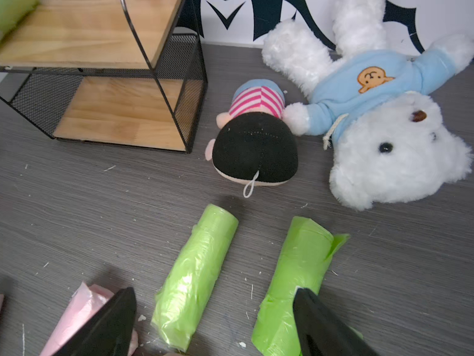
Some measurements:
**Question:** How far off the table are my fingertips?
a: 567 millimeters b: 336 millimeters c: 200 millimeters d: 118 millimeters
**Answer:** c

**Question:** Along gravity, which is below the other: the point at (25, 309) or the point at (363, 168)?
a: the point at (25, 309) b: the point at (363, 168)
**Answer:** a

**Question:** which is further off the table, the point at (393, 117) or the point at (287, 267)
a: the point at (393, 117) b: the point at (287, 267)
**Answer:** a

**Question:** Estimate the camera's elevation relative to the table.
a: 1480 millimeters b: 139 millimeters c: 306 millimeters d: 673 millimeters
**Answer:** c

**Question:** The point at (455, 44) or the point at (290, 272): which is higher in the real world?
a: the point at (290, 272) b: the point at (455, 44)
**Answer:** b

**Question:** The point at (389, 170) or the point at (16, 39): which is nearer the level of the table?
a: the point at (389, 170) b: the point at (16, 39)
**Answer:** a

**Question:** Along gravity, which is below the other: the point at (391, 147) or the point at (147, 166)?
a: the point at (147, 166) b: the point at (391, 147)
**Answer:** a

